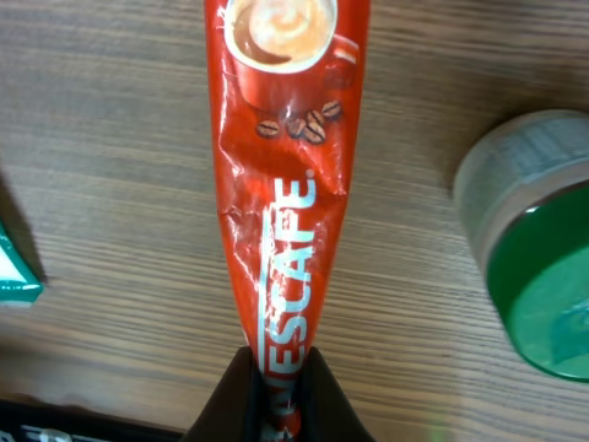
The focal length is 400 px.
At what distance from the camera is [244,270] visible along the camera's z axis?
74 millimetres

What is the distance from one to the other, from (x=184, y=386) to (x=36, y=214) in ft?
0.578

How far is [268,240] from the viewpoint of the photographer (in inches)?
2.77

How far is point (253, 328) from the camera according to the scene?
0.250 feet

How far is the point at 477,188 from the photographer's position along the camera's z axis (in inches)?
6.06

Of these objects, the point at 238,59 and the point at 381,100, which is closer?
the point at 238,59

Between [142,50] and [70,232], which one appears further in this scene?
[70,232]

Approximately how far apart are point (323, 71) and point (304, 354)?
0.173 ft

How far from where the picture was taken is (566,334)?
12.2 centimetres

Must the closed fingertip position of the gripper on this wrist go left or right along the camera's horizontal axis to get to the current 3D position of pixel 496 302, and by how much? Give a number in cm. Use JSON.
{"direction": "right", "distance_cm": 6.8}

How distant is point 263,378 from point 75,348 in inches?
11.50

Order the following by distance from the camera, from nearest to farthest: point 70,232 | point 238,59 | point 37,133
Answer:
1. point 238,59
2. point 37,133
3. point 70,232

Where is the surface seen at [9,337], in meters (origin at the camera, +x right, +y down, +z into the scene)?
(-0.230, 0.094, 0.311)

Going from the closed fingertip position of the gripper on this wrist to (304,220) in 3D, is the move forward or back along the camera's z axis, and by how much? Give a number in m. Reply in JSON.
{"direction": "back", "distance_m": 0.026}

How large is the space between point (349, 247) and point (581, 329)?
11.5 centimetres

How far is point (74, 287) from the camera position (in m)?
0.265

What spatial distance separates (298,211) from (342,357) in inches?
8.99

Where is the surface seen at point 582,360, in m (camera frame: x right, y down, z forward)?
(0.091, 0.044, 0.127)

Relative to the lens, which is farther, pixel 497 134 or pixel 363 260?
pixel 363 260

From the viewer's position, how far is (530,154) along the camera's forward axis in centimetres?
13.8

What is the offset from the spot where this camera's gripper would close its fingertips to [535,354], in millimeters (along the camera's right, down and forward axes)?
(80, 8, 33)

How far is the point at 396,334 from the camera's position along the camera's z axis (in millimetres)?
254

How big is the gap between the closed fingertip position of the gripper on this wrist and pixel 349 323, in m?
0.166

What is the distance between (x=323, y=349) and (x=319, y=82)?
0.235m

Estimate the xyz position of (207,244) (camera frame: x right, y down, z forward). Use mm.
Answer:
(-50, 14, 230)

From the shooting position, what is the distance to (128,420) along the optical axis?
1.200 feet

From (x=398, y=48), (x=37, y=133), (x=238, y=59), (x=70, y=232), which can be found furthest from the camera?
(x=70, y=232)
